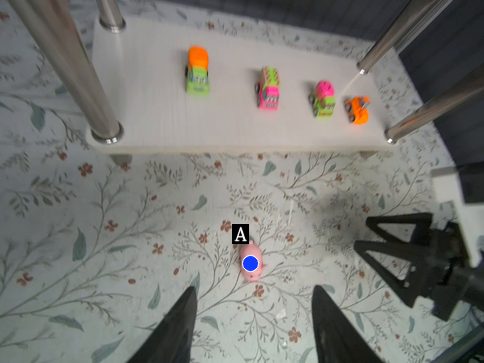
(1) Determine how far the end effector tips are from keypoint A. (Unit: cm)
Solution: Roughly 18.3 cm.
